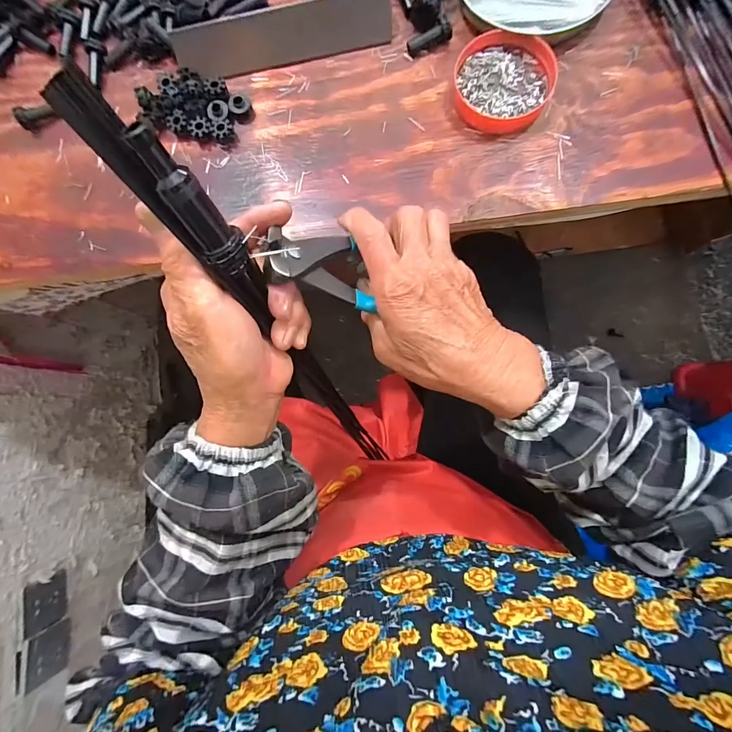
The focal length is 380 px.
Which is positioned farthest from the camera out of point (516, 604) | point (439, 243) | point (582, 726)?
point (439, 243)

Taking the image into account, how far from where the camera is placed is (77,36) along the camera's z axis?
1.179 ft

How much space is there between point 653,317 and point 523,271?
850 millimetres

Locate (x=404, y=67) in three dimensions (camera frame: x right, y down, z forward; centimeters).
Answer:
(3.4, -26.2, 33.5)

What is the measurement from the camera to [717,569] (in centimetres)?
21.0

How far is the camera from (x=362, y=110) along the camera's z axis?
33.2 centimetres

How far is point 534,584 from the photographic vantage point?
0.221m

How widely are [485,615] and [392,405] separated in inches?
14.66

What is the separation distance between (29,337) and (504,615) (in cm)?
93.4

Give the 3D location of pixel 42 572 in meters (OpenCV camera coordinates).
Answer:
(-0.603, 0.386, 0.703)

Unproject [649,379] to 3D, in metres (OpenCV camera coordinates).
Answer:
(0.771, 0.037, 1.032)

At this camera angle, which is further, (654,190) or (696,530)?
(654,190)

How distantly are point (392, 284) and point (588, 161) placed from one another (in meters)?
0.219

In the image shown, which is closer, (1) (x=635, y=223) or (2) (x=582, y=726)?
(2) (x=582, y=726)

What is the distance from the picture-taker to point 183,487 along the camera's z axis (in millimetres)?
219

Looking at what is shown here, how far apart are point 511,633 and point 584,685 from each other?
3.5cm

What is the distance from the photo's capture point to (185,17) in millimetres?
343

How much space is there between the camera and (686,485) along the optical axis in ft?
0.749

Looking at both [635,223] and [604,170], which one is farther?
[635,223]

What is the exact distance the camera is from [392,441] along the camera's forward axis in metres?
0.550

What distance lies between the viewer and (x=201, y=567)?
234 mm

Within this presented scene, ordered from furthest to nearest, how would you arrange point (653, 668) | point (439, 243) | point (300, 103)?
point (300, 103), point (439, 243), point (653, 668)

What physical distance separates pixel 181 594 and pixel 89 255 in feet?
0.959
